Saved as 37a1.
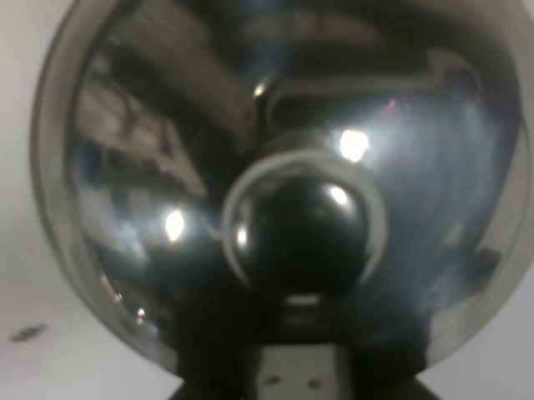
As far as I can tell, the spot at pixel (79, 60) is 15.2 cm from the camera.
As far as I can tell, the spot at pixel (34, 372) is 24.6 cm from the camera.
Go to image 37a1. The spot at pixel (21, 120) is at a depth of 16.1 cm.
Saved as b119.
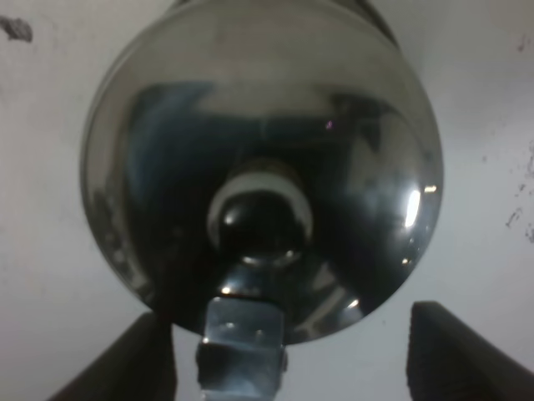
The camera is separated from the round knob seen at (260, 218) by 8.6 cm.
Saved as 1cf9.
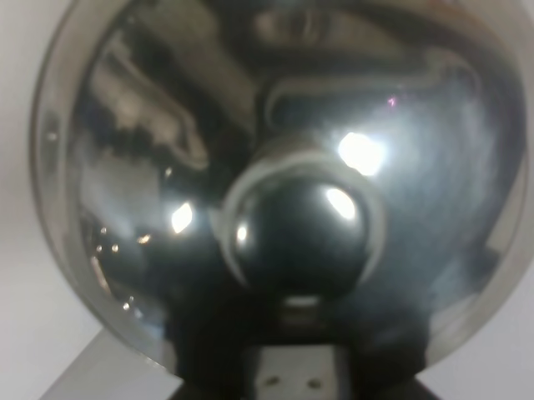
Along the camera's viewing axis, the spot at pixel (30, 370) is 31.4 cm out.
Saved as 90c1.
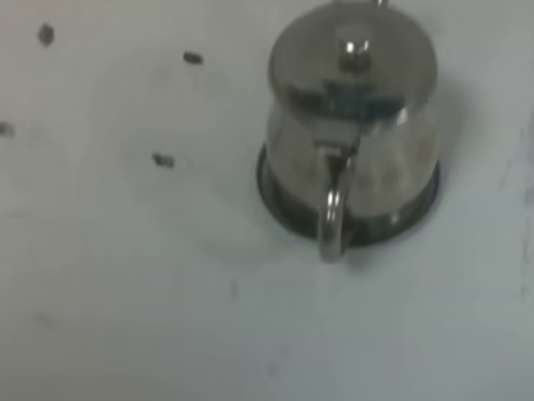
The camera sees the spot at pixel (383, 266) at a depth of 42.2 cm.
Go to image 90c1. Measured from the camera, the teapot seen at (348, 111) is 35.2 cm away.
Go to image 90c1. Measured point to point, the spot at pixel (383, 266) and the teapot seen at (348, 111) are 10.0 cm apart.
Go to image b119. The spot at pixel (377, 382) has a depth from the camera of 22.1 cm.
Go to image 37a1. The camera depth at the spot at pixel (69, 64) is 15.2 cm.
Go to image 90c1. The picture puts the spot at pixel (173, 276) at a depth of 42.6 cm.
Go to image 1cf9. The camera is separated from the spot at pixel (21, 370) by 30.7 cm.
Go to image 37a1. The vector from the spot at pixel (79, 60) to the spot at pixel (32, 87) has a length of 1.8 cm.
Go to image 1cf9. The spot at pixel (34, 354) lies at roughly 30.4 cm from the camera.
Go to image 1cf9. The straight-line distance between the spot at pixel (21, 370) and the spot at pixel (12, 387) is 1.7 cm.
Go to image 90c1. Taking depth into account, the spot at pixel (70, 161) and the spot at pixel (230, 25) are 12.5 cm apart.
